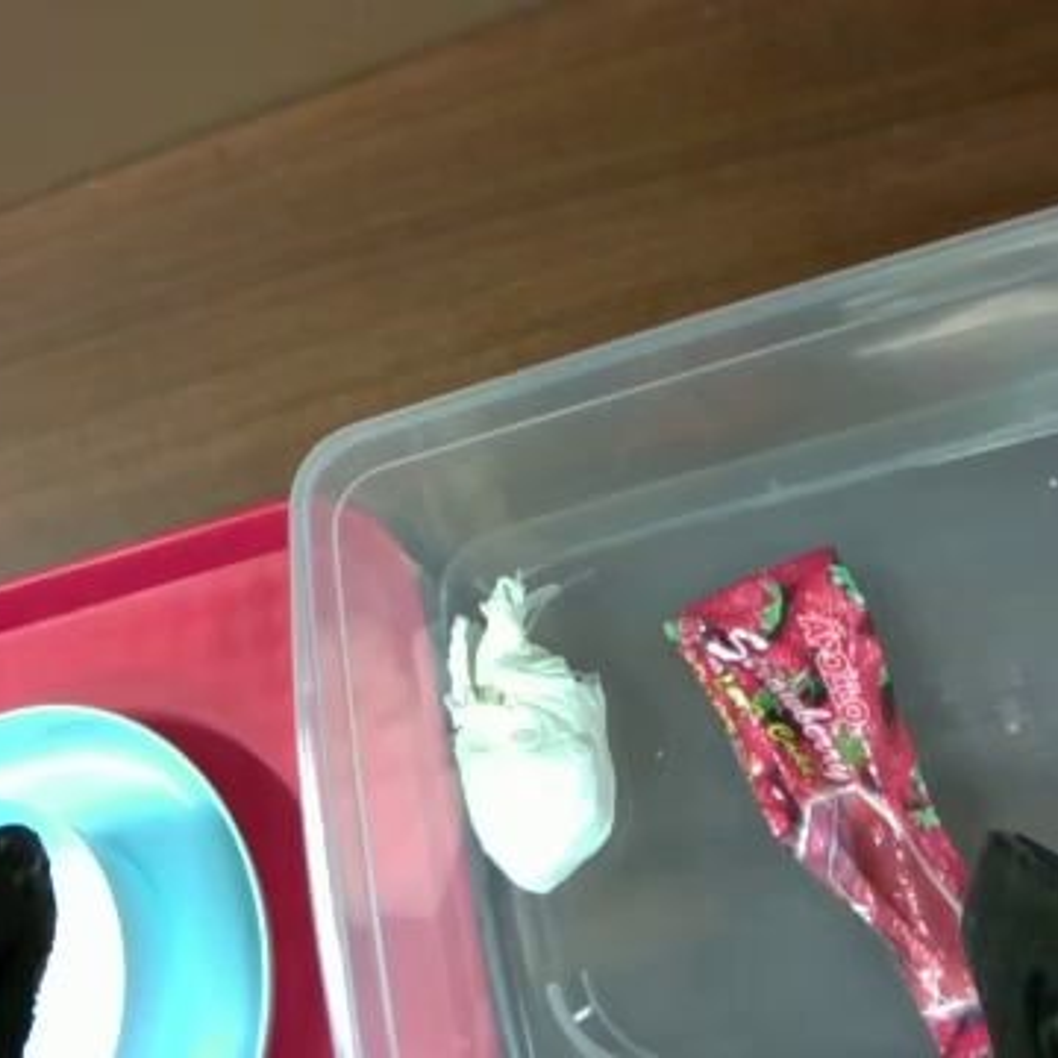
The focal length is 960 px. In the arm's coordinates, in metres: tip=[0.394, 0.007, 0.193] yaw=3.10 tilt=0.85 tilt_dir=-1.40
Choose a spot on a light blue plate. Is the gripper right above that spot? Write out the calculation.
Light blue plate: pixel (57, 768)
Where the gripper would land: (667, 909)
Offset right in the image ≈ -0.212 m
Offset up in the image ≈ 0.044 m
Image right, in the arm's axes = (cos(yaw), sin(yaw)) = (cos(3.10), sin(3.10)) = (-0.999, 0.042)
Image up, in the arm's axes = (-sin(yaw), cos(yaw)) = (-0.042, -0.999)
Move = offset right · image right + offset up · image up = -0.212 · (-0.999, 0.042) + 0.044 · (-0.042, -0.999) = (0.210, -0.053) m
Goal = tip + move = (0.394, 0.007) + (0.210, -0.053) = (0.604, -0.046) m
Distance to move = √(0.210² + (-0.053)²) = 0.217 m
Lined up (within 0.02 m)? 0.217 ≥ 0.02, so no
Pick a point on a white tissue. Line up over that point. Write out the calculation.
White tissue: pixel (527, 706)
Where the gripper would land: (667, 909)
Offset right in the image ≈ -0.035 m
Offset up in the image ≈ 0.053 m
Image right, in the arm's axes = (cos(yaw), sin(yaw)) = (cos(3.10), sin(3.10)) = (-0.999, 0.042)
Image up, in the arm's axes = (-sin(yaw), cos(yaw)) = (-0.042, -0.999)
Move = offset right · image right + offset up · image up = -0.035 · (-0.999, 0.042) + 0.053 · (-0.042, -0.999) = (0.033, -0.054) m
Goal = tip + move = (0.394, 0.007) + (0.033, -0.054) = (0.427, -0.047) m
Distance to move = √(0.033² + (-0.054)²) = 0.063 m
Lined up before the move (within 0.02 m)? 0.063 ≥ 0.02, so no
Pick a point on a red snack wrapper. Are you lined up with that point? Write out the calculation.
Red snack wrapper: pixel (774, 642)
Where the gripper would land: (667, 909)
Offset right in the image ≈ 0.036 m
Offset up in the image ≈ 0.073 m
Image right, in the arm's axes = (cos(yaw), sin(yaw)) = (cos(3.10), sin(3.10)) = (-0.999, 0.042)
Image up, in the arm's axes = (-sin(yaw), cos(yaw)) = (-0.042, -0.999)
Move = offset right · image right + offset up · image up = 0.036 · (-0.999, 0.042) + 0.073 · (-0.042, -0.999) = (-0.039, -0.071) m
Goal = tip + move = (0.394, 0.007) + (-0.039, -0.071) = (0.355, -0.064) m
Distance to move = √((-0.039)² + (-0.071)²) = 0.081 m
Lined up (within 0.02 m)? 0.081 ≥ 0.02, so no
